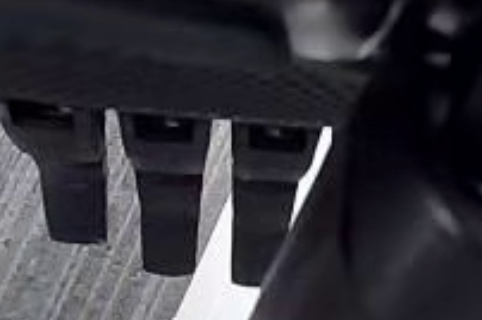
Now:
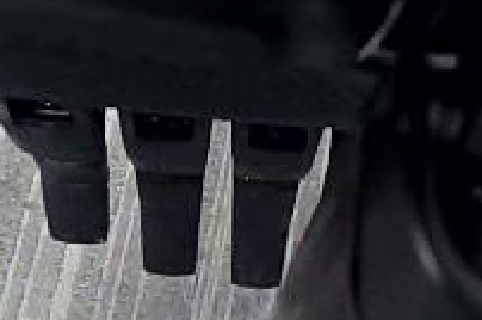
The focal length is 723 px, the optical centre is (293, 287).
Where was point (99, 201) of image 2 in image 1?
on the gripper
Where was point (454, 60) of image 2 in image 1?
on the gripper
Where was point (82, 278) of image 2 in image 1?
out of view
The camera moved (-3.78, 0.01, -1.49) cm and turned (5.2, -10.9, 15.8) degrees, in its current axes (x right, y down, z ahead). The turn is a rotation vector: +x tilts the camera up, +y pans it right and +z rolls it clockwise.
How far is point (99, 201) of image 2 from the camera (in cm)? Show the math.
In image 1: it moves with the camera, so can't triangulate
Estimated depth ≈ 14.1 cm
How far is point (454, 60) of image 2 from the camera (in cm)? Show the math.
In image 1: it moves with the camera, so can't triangulate
Estimated depth ≈ 5.7 cm
